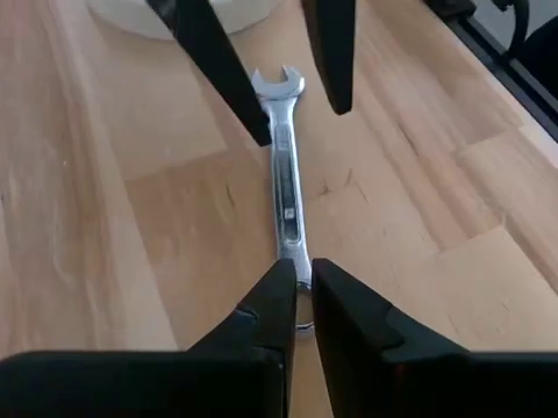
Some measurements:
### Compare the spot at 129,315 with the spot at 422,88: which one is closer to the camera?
the spot at 129,315

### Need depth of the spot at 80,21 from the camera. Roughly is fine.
19 centimeters

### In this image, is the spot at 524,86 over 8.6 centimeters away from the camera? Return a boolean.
true

